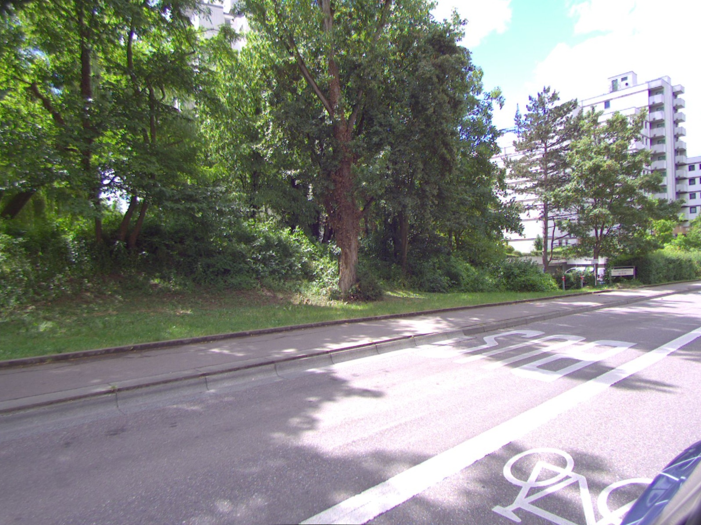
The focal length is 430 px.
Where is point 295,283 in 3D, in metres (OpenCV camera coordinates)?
(-1.81, 0.65, 14.19)

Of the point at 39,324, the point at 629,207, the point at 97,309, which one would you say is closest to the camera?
the point at 39,324

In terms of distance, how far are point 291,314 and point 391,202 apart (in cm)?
564

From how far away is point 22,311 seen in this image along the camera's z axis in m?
9.07

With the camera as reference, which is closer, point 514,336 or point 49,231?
point 514,336

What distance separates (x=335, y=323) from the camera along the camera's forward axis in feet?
29.3

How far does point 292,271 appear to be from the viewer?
1474 cm

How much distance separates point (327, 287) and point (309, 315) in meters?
4.62

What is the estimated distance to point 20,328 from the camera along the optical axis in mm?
7974

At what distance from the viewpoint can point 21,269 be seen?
33.6ft

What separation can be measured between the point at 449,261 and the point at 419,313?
39.5 feet

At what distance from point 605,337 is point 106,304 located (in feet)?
35.4

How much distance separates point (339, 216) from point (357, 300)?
8.49ft

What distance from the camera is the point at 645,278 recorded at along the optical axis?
84.9 ft

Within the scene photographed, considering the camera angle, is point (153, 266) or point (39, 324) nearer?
point (39, 324)

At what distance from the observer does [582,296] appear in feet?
55.0

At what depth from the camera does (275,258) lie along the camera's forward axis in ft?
49.9

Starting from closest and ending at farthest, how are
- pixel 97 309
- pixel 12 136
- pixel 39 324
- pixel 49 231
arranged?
pixel 39 324, pixel 97 309, pixel 12 136, pixel 49 231

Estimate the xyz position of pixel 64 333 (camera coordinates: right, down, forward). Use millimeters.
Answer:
(-5147, 1232, 7547)

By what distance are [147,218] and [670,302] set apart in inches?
710

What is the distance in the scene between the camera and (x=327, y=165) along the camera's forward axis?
12991 mm

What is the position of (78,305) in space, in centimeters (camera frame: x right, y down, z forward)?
(-633, 97, 977)

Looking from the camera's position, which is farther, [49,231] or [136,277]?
[49,231]
